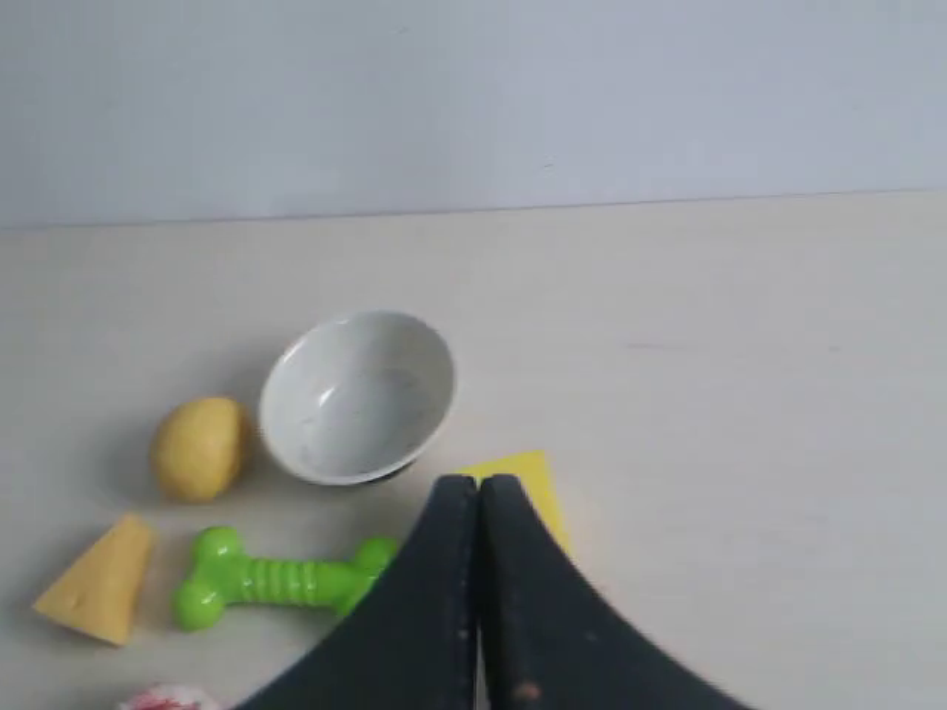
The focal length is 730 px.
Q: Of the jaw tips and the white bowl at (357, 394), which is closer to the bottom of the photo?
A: the jaw tips
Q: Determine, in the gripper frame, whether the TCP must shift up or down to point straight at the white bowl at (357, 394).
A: down
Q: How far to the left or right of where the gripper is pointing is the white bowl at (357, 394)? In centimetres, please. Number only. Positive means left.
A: 7.8
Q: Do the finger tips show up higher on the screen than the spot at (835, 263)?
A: no
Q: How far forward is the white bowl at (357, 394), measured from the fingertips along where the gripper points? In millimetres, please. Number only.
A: 366
